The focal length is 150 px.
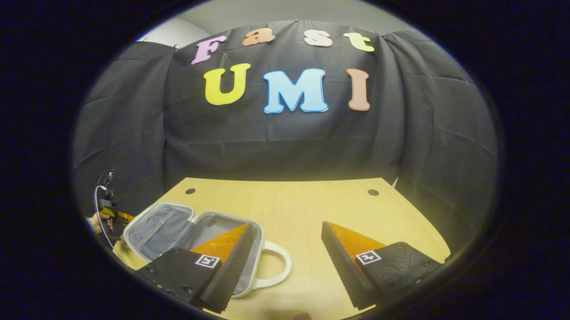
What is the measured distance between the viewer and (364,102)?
65.1 centimetres

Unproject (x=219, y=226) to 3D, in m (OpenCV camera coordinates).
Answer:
(-0.201, 0.213, 0.356)

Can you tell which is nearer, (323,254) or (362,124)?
(323,254)

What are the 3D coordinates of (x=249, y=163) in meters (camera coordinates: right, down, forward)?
(-0.220, -0.004, 0.830)

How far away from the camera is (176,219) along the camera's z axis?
0.313 meters

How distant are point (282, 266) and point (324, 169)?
2.121 ft

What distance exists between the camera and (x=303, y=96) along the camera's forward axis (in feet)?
2.228

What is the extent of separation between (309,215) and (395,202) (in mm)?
387

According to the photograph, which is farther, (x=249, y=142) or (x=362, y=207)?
(x=249, y=142)

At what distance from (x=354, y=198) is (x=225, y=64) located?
1.111 m

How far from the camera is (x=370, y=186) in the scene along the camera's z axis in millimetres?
597

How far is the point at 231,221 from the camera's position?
0.348 m

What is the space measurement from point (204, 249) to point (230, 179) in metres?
0.850

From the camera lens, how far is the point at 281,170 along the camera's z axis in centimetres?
82.9

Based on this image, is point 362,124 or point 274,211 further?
point 362,124

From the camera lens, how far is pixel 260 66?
0.625 metres

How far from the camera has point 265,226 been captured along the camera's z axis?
1.319 feet

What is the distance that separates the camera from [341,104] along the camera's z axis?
67.0 centimetres

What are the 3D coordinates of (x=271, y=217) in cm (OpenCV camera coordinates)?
(-4.9, 20.4, 44.7)

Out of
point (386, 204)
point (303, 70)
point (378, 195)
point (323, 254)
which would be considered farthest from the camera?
point (303, 70)

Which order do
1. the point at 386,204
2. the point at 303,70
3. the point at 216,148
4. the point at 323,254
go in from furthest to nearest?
1. the point at 216,148
2. the point at 303,70
3. the point at 386,204
4. the point at 323,254

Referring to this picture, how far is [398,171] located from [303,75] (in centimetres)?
90.9

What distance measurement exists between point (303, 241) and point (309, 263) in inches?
3.41
